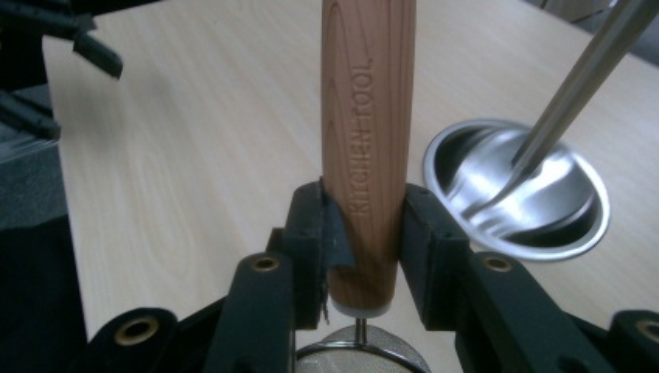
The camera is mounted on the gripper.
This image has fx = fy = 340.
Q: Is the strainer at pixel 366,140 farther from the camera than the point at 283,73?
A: nope
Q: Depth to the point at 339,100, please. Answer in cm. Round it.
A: 8 centimeters.
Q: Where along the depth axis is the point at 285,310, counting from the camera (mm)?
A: About 56 millimeters from the camera.
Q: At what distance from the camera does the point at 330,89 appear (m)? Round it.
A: Roughly 0.08 meters.
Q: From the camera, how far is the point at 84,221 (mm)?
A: 261 millimeters.
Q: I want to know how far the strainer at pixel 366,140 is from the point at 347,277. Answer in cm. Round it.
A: Just about 4 centimeters.
